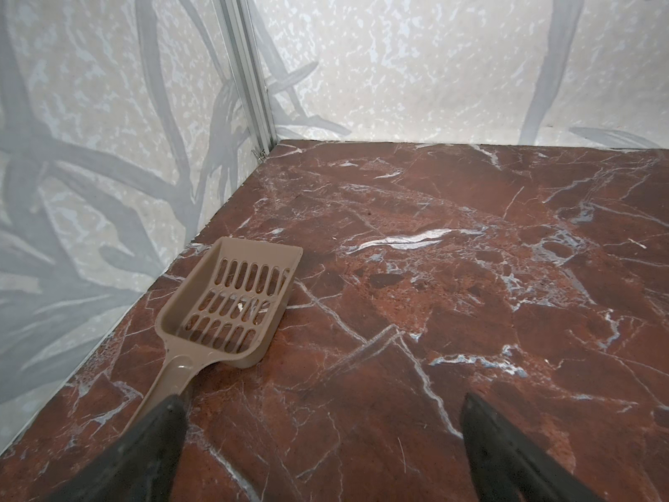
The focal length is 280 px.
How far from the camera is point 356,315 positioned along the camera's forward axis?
0.706 feet

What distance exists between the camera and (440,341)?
19.5cm

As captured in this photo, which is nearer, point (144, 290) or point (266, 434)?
point (266, 434)

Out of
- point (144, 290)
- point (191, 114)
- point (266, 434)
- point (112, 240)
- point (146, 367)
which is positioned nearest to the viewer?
point (266, 434)

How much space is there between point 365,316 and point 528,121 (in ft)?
1.133

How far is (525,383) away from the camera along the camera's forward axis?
0.565 feet

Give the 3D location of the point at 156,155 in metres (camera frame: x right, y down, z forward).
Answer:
(-0.206, -0.103, 0.316)

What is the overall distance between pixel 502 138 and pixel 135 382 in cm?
48.2

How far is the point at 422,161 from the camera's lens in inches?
14.01

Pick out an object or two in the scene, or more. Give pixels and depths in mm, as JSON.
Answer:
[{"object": "scoop", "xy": [231, 299], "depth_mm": 234}]

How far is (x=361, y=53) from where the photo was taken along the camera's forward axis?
14.91 inches

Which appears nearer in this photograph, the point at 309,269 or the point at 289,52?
the point at 309,269

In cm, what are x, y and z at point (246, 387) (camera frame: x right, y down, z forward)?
(-5.9, 8.5, 18.5)

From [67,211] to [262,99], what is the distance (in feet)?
0.996

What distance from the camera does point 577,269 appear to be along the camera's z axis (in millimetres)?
226

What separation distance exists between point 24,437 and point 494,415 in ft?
0.901

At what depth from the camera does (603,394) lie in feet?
0.541

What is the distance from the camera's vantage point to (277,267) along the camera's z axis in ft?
0.784
